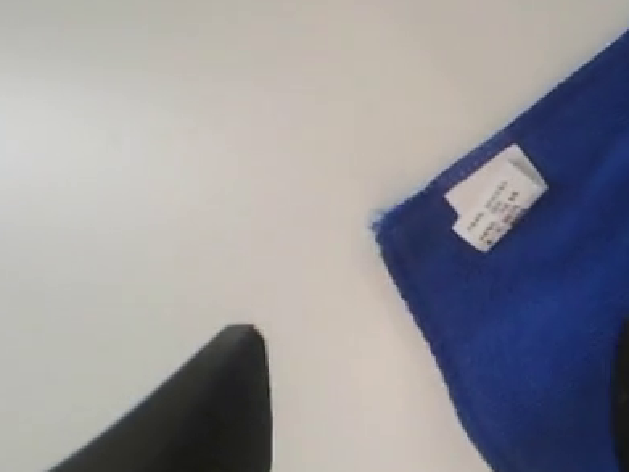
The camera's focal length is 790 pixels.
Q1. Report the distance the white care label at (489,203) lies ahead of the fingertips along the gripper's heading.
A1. 0.144 metres

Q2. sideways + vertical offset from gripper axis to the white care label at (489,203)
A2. Right by 0.019 metres, then down by 0.032 metres

